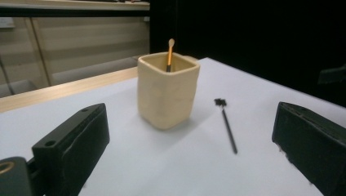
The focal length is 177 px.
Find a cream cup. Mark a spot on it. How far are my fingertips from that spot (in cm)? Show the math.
Where the fingertips would meet: at (189, 108), depth ≈ 11.2 cm
Cream cup: at (168, 95), depth ≈ 26.2 cm
Ahead = object depth − fingertip depth = 26.2 − 11.2 = 15.0 cm
Right of the fingertips ≈ -1.7 cm
Down from the fingertips ≈ -1.1 cm
Total distance = √(ahead² + right² + down²) = √(15.0² + (-1.7)² + (-1.1)²) = 15.1 cm
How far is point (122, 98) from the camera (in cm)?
37.8
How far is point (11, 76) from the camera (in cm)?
111.6
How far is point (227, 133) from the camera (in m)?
0.322
